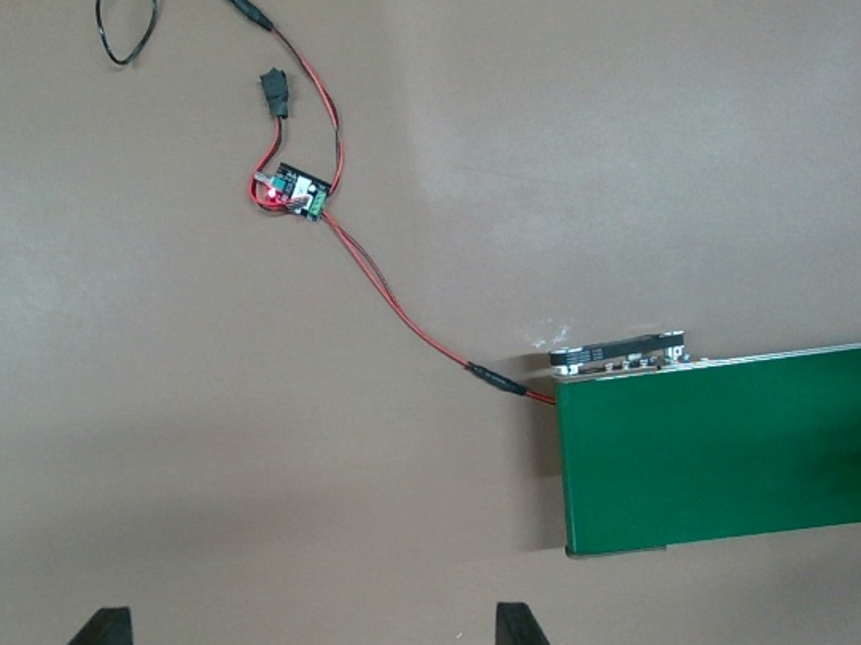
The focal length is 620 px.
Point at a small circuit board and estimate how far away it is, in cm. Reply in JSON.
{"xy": [304, 191], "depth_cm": 53.9}
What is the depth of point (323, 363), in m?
0.570
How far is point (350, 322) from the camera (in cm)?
56.4
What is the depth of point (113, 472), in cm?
58.7
